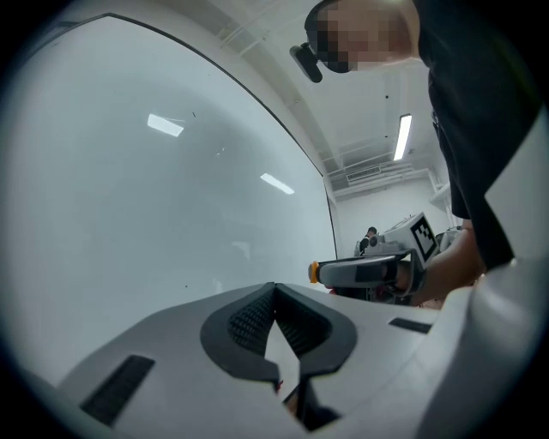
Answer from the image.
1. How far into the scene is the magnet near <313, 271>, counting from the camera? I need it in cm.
15
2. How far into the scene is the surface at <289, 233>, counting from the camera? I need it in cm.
33
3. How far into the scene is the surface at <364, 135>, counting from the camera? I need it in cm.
218
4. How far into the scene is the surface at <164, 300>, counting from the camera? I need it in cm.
10
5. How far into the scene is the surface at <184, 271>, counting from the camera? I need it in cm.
13
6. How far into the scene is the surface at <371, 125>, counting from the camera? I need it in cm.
193
